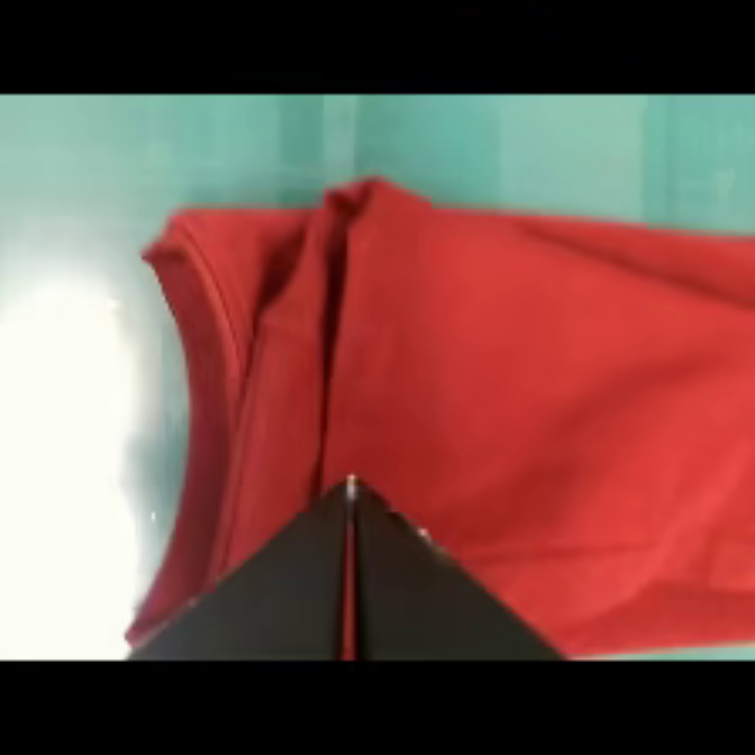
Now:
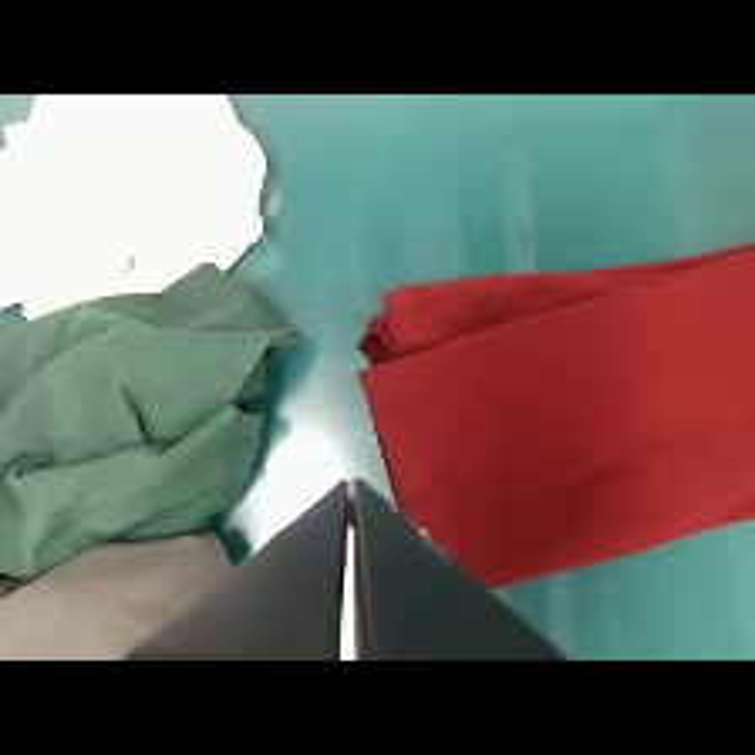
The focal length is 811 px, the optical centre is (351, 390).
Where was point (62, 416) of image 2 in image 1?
out of view
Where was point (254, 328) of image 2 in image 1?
out of view
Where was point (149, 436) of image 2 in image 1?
out of view
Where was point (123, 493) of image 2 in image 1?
out of view
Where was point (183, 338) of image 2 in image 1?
out of view
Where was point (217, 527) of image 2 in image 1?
out of view
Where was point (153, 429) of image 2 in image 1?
out of view
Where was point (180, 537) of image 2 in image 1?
out of view
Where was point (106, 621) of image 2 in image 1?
out of view
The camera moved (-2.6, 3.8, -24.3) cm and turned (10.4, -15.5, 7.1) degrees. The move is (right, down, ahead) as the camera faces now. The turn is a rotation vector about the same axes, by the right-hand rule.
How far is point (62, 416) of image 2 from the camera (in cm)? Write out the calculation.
Match in image 1: out of view, so can't triangulate
Estimated depth ≈ 44.7 cm
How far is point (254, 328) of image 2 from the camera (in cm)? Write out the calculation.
Match in image 1: out of view, so can't triangulate
Estimated depth ≈ 44.6 cm
